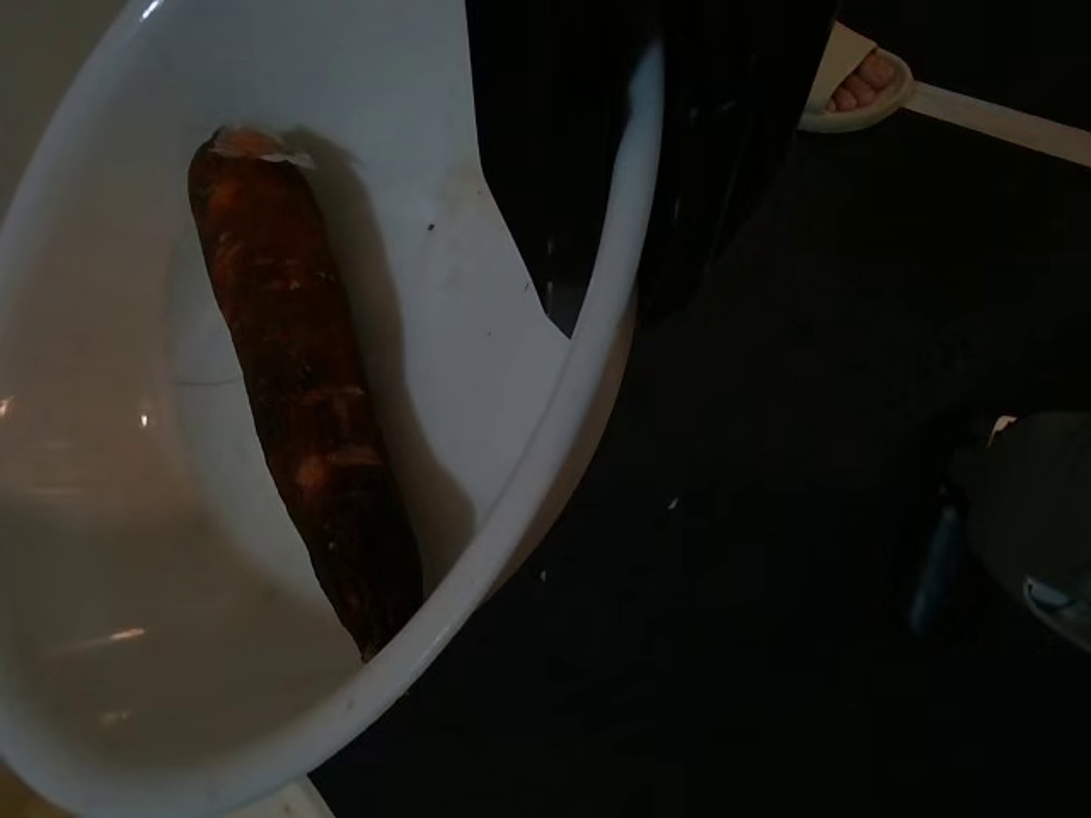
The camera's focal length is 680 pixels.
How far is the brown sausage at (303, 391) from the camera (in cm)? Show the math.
Actual size ≈ 2.3 cm
Opposite edges: (251, 407), (365, 373)
Size in the image = sqrt((365 - 251)^2 + (407 - 373)^2) = 119 px
Depth = focal length * actual size / size in the image = 680 * 2.3 / 119 = 13.1 cm
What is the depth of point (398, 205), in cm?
14.6
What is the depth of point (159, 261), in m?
0.181
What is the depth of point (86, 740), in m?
0.113
